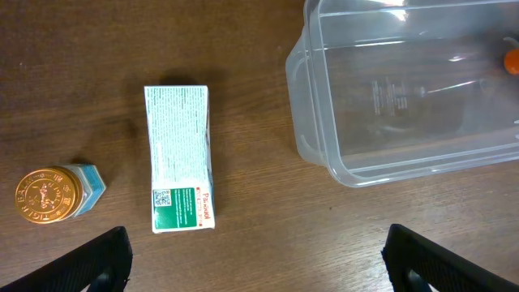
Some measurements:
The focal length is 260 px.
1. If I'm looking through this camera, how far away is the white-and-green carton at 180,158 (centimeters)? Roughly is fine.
Roughly 21cm from the viewpoint.
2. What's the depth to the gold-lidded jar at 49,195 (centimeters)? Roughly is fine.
18cm, roughly.
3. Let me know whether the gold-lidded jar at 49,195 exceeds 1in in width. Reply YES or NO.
YES
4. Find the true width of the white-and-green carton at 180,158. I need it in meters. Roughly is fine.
Around 0.05m across.
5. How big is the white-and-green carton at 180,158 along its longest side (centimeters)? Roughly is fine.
12cm end to end.
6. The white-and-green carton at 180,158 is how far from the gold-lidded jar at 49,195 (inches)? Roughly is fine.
About 4in apart.
